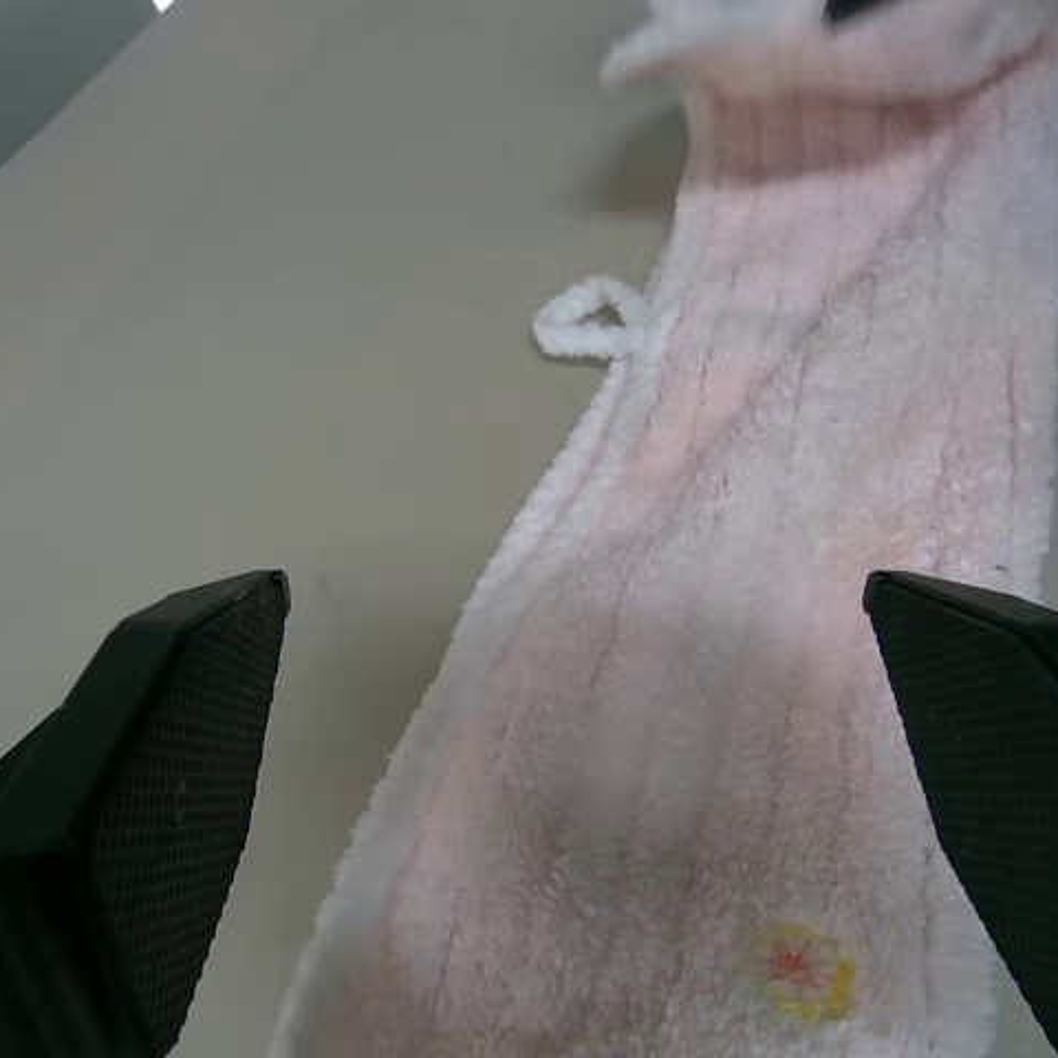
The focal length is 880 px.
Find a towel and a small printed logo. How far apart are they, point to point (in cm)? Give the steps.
Towel: pixel (644, 836), depth: about 16.5 cm
Small printed logo: pixel (805, 970), depth: about 14.3 cm
Offset in the image plane: about 2.7 cm
Depth offset = 16.5 - 14.3 = 2.2 cm
Straight-line distance = sqrt(offset in the image plane^2 + depth offset^2) = sqrt(2.7^2 + 2.2^2) = 3.5 cm
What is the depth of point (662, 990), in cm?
14.7
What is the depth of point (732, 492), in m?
0.200
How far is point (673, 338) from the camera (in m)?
0.239
